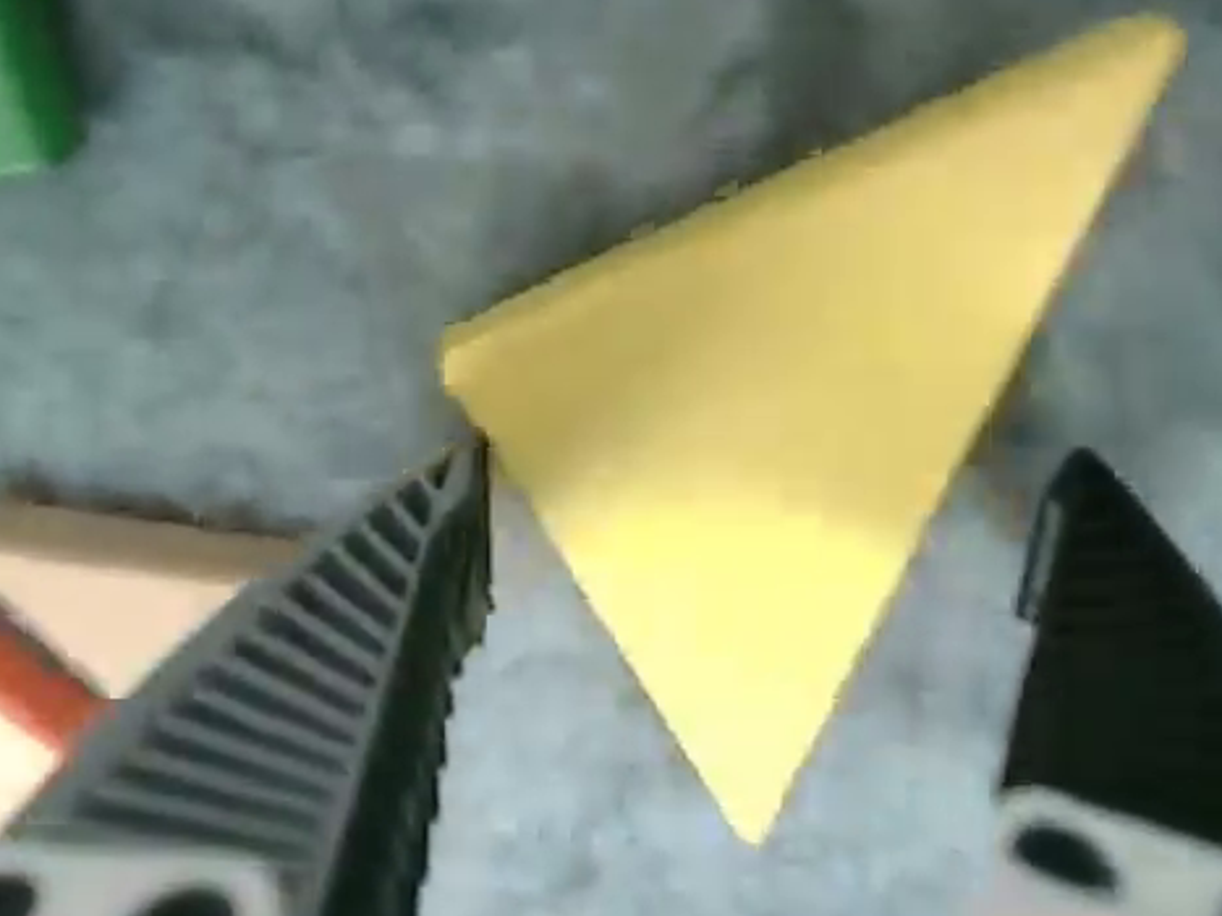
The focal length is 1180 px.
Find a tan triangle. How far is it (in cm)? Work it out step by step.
Position in the image: (108, 590)
Endpoints: (102, 693), (127, 519)
Apparent size = √((127 - 102)² + (693 - 519)²) = 176 px
True size ≈ 2.0 cm
Depth = focal length × true size / apparent size = 1180 × 2.0 / 176 = 13.4 cm
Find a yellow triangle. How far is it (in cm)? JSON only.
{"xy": [736, 406], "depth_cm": 11.1}
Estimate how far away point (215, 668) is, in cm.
9.1
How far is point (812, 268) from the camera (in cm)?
10.4
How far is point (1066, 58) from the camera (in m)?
0.096
